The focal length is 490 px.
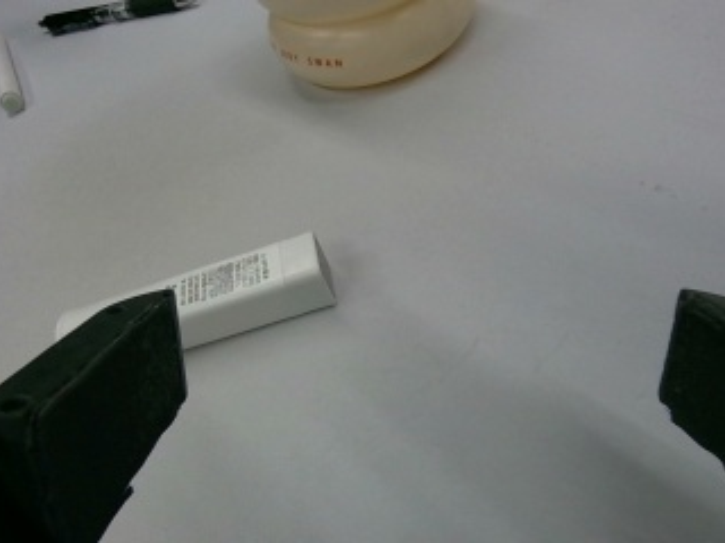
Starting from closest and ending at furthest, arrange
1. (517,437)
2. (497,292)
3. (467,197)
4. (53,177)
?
(517,437) → (497,292) → (467,197) → (53,177)

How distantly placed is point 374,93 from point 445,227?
0.302 feet

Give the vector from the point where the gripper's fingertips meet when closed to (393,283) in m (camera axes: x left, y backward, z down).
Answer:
(0.002, -0.051, -0.002)

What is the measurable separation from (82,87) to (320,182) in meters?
0.216

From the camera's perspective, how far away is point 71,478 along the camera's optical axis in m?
0.062

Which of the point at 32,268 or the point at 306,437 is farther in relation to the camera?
the point at 32,268

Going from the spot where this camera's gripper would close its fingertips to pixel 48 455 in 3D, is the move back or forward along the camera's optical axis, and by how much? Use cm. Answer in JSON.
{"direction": "back", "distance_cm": 5.3}

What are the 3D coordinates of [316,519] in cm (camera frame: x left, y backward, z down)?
(1.2, -12.7, 6.4)

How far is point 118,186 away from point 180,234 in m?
0.059

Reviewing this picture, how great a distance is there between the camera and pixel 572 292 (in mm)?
144

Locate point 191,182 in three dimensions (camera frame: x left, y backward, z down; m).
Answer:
(0.078, -0.227, -0.041)

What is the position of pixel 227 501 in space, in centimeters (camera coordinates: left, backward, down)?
(3.7, -13.6, 6.3)

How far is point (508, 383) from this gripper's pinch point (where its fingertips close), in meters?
0.043

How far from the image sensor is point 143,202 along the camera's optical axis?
227 mm

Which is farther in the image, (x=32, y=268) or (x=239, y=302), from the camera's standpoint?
(x=32, y=268)

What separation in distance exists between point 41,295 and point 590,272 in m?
0.212

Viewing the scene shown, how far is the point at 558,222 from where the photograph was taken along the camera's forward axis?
160mm

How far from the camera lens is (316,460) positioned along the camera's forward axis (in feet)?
0.445

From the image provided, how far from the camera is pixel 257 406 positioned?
0.151 meters

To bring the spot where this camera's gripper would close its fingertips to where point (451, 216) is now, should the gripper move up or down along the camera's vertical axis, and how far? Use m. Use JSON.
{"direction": "up", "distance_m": 0.026}

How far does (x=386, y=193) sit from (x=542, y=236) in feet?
0.199

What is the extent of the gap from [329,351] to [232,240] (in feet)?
0.228

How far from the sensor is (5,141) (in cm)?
30.3

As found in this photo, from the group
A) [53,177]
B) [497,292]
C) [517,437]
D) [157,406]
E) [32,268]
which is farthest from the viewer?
[53,177]

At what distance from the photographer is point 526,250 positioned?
0.157m

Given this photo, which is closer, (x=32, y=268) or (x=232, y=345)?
(x=232, y=345)

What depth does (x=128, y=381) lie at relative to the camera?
74 millimetres
